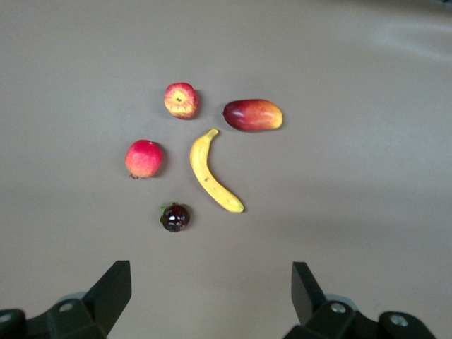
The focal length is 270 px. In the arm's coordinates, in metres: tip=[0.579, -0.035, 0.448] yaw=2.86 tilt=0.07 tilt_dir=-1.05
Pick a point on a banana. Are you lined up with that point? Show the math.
Banana: pixel (222, 195)
Spot straight below the gripper: (233, 191)
Error right in the picture: about -0.024 m
Error up in the picture: about -0.006 m
Picture right, in the arm's axes = (cos(yaw), sin(yaw)) = (cos(2.86), sin(2.86)) = (-0.961, 0.278)
Picture up, in the arm's axes = (-sin(yaw), cos(yaw)) = (-0.278, -0.961)
Move = error right * picture right + error up * picture up = -0.024 * (-0.961, 0.278) + (-0.006) * (-0.278, -0.961) = (0.025, -0.001) m
New position = tip + move = (0.579, -0.035) + (0.025, -0.001) = (0.604, -0.036) m
Distance to move = sqrt(0.025^2 + (-0.001)^2) = 0.025 m
Lined up (within 0.02 m)? 0.025 >= 0.02, so no
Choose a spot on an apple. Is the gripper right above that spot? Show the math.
Apple: pixel (181, 95)
Spot straight below the gripper: (233, 191)
Error right in the picture: about -0.100 m
Error up in the picture: about 0.200 m
Picture right, in the arm's axes = (cos(yaw), sin(yaw)) = (cos(2.86), sin(2.86)) = (-0.961, 0.278)
Picture up, in the arm's axes = (-sin(yaw), cos(yaw)) = (-0.278, -0.961)
Move = error right * picture right + error up * picture up = -0.100 * (-0.961, 0.278) + 0.200 * (-0.278, -0.961) = (0.040, -0.220) m
New position = tip + move = (0.579, -0.035) + (0.040, -0.220) = (0.619, -0.255) m
Distance to move = sqrt(0.040^2 + (-0.220)^2) = 0.224 m
Lined up (within 0.02 m)? 0.224 >= 0.02, so no
